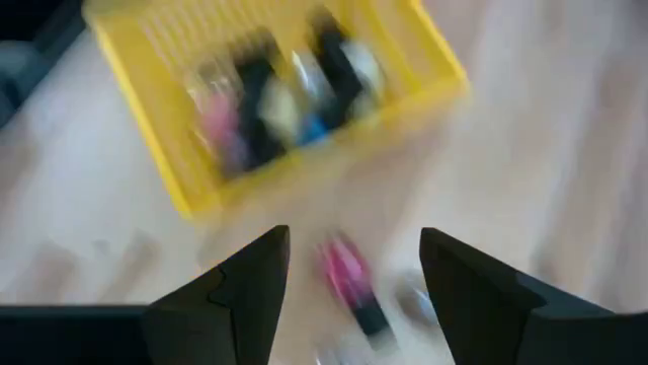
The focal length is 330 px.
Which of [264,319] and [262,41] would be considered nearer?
[264,319]

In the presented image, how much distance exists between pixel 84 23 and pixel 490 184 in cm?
29.5

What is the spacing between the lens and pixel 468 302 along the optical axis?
76mm

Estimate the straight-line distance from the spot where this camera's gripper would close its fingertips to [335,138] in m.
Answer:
0.102

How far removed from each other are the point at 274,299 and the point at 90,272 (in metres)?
0.153

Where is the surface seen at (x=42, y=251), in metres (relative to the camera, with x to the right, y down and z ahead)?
(-0.159, 0.038, 0.183)

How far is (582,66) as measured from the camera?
25.4cm

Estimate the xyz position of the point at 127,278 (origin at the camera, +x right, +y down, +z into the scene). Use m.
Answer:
(-0.112, 0.054, 0.185)

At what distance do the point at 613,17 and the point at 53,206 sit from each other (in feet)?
1.420

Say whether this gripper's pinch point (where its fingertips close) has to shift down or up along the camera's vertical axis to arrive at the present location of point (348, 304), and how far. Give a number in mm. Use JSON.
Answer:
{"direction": "down", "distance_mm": 52}

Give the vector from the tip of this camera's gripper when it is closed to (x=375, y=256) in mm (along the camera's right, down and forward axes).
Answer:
(22, 26, 95)

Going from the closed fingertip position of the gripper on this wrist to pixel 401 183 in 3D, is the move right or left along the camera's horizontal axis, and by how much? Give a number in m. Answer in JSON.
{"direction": "right", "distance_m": 0.041}

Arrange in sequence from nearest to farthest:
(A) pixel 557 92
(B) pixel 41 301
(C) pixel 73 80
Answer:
1. (B) pixel 41 301
2. (C) pixel 73 80
3. (A) pixel 557 92

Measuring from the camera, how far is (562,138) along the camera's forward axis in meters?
0.237

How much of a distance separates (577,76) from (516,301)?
10.69 inches

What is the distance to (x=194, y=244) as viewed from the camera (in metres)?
0.194

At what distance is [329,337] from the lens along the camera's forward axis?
190 millimetres

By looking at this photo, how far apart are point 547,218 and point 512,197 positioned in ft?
0.089

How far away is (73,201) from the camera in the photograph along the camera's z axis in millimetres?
193

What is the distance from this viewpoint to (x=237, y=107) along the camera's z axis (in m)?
0.196

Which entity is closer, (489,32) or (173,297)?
(173,297)

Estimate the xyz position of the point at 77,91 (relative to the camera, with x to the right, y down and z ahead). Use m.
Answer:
(-0.158, -0.059, 0.208)

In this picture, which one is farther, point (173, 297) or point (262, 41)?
point (262, 41)

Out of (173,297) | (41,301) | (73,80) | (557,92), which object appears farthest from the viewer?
(557,92)

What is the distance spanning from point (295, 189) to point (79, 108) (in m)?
0.146

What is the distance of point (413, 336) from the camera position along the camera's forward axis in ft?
0.637

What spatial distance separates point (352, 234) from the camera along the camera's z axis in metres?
0.206
